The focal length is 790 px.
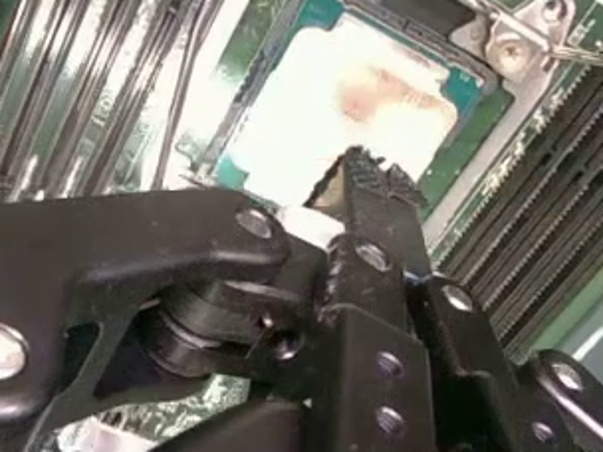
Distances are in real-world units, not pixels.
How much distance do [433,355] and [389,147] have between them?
0.083m

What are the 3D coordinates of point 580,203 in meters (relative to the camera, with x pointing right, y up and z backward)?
(0.071, 0.006, -0.201)

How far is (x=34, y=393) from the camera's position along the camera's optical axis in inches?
2.68

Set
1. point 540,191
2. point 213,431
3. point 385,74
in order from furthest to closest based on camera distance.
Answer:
point 540,191 → point 385,74 → point 213,431

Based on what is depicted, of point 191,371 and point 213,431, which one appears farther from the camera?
point 191,371

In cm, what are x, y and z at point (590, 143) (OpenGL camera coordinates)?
(7.0, 2.0, -19.2)

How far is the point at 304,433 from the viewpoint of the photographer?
82 mm

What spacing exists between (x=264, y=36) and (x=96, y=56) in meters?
0.039

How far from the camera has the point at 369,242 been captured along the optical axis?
0.128 metres

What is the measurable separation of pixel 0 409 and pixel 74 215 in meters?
0.033

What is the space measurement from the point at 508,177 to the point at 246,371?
11.1 centimetres

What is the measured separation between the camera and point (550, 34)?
18.0 cm

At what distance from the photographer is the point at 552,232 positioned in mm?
206

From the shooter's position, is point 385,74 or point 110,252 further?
point 385,74

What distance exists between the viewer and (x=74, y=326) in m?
0.086

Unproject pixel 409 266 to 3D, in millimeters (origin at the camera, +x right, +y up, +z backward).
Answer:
(18, -7, -134)

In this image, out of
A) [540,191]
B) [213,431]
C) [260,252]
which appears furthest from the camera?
[540,191]

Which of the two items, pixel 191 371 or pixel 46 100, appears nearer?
pixel 191 371

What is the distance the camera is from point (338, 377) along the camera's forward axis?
0.084 m

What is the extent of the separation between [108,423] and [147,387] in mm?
136

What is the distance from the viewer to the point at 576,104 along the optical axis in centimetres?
18.8

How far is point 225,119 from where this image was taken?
0.615 ft

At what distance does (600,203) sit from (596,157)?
0.014 metres
